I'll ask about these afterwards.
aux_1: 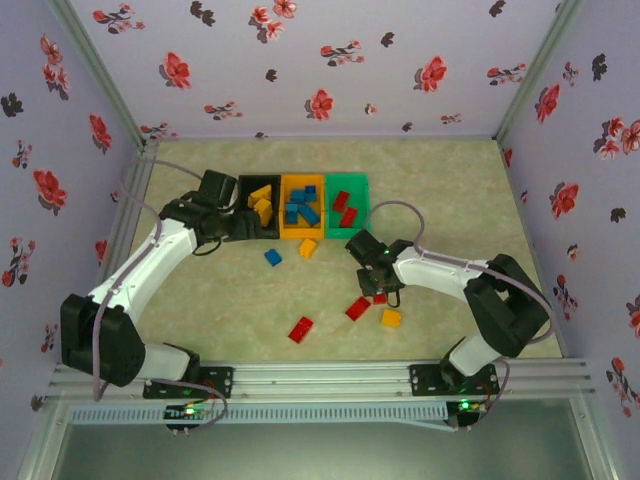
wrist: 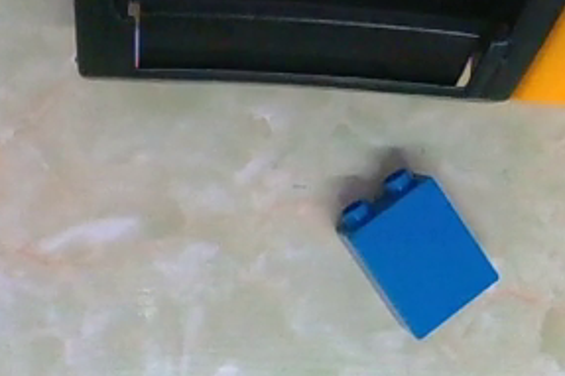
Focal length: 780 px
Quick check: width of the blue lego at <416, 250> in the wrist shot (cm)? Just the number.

3.3

